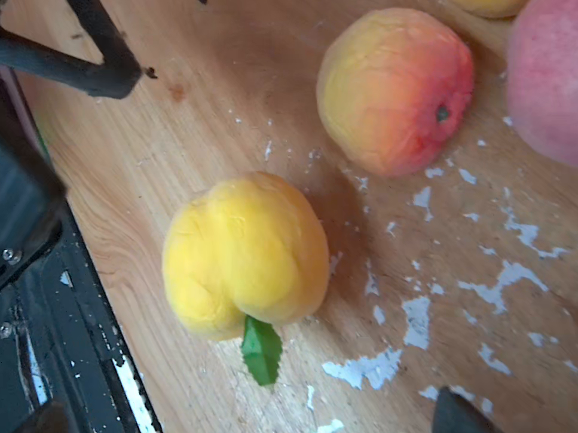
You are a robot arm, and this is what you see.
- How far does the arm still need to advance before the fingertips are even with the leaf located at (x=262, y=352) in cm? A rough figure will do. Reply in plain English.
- The leaf located at (x=262, y=352): 6 cm.
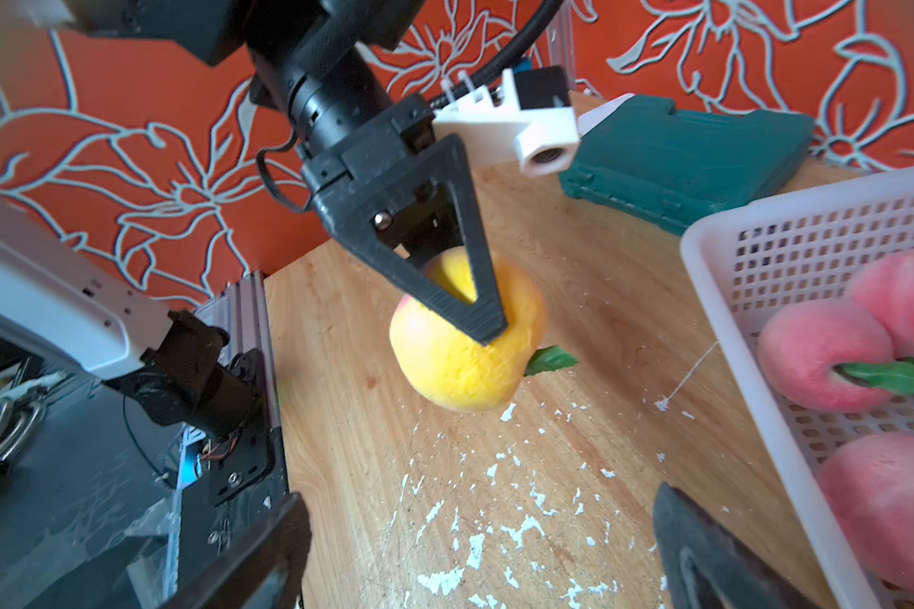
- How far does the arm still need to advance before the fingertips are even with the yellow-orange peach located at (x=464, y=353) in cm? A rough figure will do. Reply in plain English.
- The yellow-orange peach located at (x=464, y=353): 7 cm.
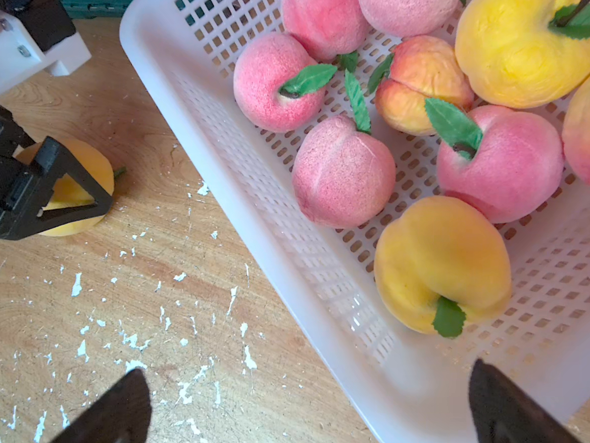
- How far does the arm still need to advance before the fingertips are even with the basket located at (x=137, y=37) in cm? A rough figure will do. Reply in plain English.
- The basket located at (x=137, y=37): 21 cm.
